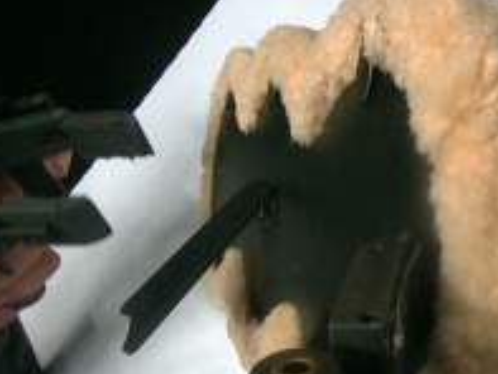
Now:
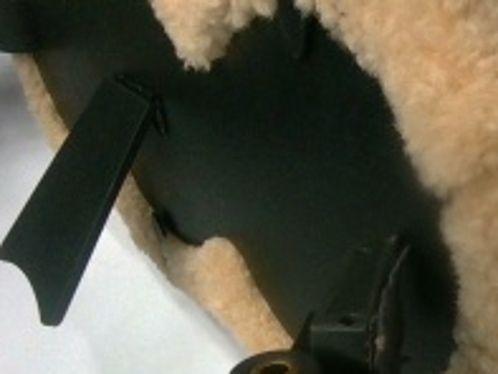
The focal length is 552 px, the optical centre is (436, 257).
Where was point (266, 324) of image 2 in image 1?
out of view
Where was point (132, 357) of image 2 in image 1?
out of view
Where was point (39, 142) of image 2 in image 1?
hidden
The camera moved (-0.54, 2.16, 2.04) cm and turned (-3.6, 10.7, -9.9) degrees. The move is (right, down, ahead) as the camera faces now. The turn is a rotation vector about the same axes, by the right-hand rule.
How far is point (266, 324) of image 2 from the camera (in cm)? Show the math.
In image 1: out of view, so can't triangulate
Estimated depth ~ 18.3 cm
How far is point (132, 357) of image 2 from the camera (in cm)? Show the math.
In image 1: out of view, so can't triangulate
Estimated depth ~ 21.7 cm
